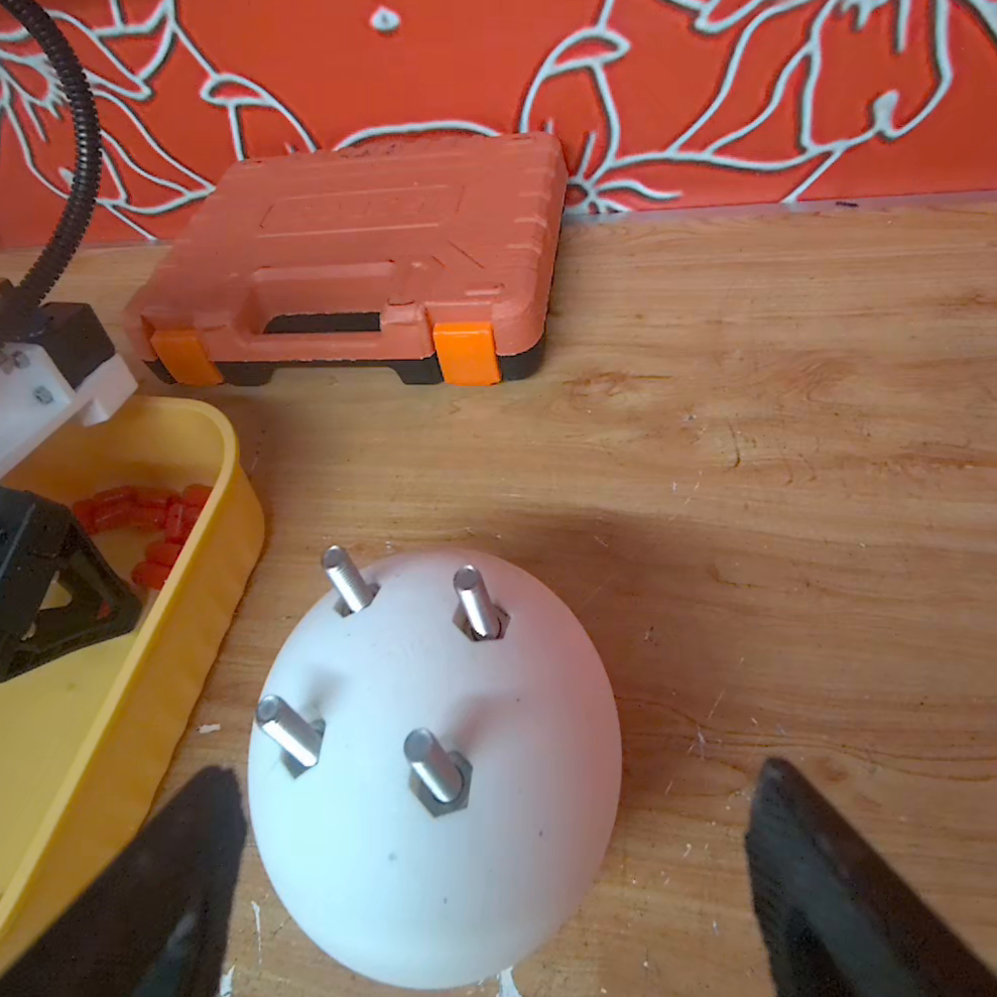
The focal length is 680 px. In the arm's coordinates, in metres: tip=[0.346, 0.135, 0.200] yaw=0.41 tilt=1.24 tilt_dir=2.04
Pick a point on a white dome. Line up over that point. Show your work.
White dome: pixel (388, 869)
Spot straight below the gripper: (597, 988)
Gap right in the picture ≈ -0.042 m
Gap up in the picture ≈ 0.011 m
Picture right, in the arm's axes = (cos(yaw), sin(yaw)) = (cos(0.41), sin(0.41)) = (0.917, 0.399)
Picture up, in the arm's axes = (-sin(yaw), cos(yaw)) = (-0.399, 0.917)
Move = gap right × picture right + gap up × picture up = -0.042 × (0.917, 0.399) + 0.011 × (-0.399, 0.917) = (-0.043, -0.007) m
Target = tip + move = (0.346, 0.135) + (-0.043, -0.007) = (0.303, 0.128) m
Length of the move = √((-0.043)² + (-0.007)²) = 0.044 m
Already lined up (within 0.02 m)? 0.044 ≥ 0.02, so no
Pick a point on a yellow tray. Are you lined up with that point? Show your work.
Yellow tray: pixel (136, 713)
Spot straight below the gripper: (597, 988)
Gap right in the picture ≈ -0.172 m
Gap up in the picture ≈ 0.077 m
Picture right, in the arm's axes = (cos(yaw), sin(yaw)) = (cos(0.41), sin(0.41)) = (0.917, 0.399)
Picture up, in the arm's axes = (-sin(yaw), cos(yaw)) = (-0.399, 0.917)
Move = gap right × picture right + gap up × picture up = -0.172 × (0.917, 0.399) + 0.077 × (-0.399, 0.917) = (-0.188, 0.002) m
Target = tip + move = (0.346, 0.135) + (-0.188, 0.002) = (0.158, 0.137) m
Length of the move = √((-0.188)² + 0.002²) = 0.188 m
Lined up (within 0.02 m)? 0.188 ≥ 0.02, so no
